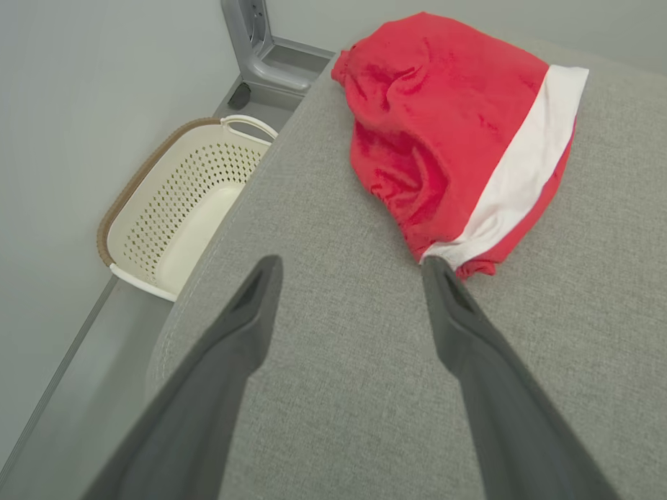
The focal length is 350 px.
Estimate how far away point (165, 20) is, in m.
0.509
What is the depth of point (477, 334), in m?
0.076
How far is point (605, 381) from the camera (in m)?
0.212
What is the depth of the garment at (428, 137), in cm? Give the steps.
True span ≈ 16.8 cm
Opposite edges: (349, 108), (558, 186)
Span in pixels = sqrt((558 - 349)^2 + (186 - 108)^2) = 223 px
Distance from the camera = focal length * true span / span in pixels = 350 * 16.8 / 223 = 26.4 cm
